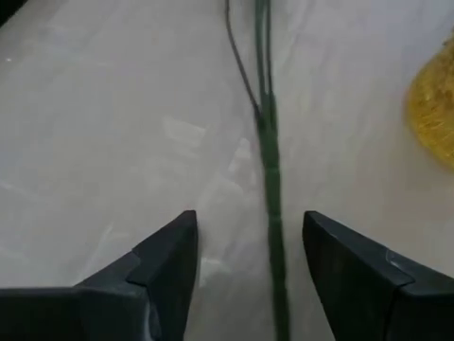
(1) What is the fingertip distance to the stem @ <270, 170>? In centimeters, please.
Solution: 2.6 centimetres
